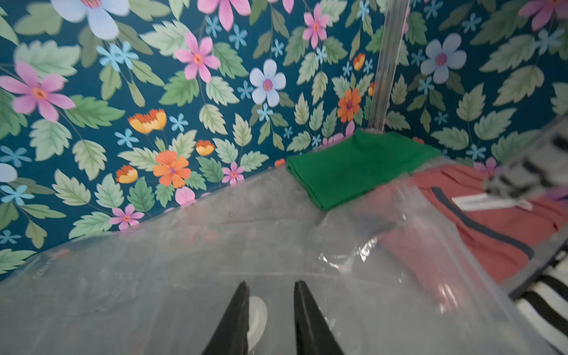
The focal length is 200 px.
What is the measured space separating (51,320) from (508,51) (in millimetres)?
837

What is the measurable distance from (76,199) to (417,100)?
771mm

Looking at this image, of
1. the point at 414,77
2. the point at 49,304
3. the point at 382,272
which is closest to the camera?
the point at 382,272

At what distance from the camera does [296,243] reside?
0.330 m

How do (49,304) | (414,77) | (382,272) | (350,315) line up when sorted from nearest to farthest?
1. (350,315)
2. (382,272)
3. (49,304)
4. (414,77)

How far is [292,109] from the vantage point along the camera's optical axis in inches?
18.58

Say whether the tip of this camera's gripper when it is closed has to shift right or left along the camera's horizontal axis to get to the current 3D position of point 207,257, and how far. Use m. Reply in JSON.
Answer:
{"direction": "left", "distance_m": 0.112}

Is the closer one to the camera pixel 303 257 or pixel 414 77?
pixel 303 257

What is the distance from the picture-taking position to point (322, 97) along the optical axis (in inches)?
19.39

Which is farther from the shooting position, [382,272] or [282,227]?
[282,227]

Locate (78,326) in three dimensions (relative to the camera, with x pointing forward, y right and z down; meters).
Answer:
(0.271, -0.270, 0.191)

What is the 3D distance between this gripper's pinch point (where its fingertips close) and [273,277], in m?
0.213

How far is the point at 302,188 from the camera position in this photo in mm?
436

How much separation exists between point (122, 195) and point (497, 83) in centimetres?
75.1

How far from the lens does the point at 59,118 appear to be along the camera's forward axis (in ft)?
1.007

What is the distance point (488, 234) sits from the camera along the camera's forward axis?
10.74 inches

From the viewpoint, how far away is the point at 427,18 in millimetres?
422

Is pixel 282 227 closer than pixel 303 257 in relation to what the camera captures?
No

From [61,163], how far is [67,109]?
0.288ft

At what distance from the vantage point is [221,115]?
1.348 feet

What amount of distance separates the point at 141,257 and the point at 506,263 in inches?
21.30

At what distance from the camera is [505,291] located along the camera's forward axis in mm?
242

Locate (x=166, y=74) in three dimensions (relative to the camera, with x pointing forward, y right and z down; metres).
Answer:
(0.343, -0.188, -0.169)

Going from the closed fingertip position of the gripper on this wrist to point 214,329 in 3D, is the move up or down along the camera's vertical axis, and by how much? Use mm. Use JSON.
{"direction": "down", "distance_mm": 127}

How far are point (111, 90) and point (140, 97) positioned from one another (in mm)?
38

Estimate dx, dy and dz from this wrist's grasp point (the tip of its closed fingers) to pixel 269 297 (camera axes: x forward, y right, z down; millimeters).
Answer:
(174, -7, 101)

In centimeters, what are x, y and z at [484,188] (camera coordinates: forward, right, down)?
(33.5, 35.6, 1.6)
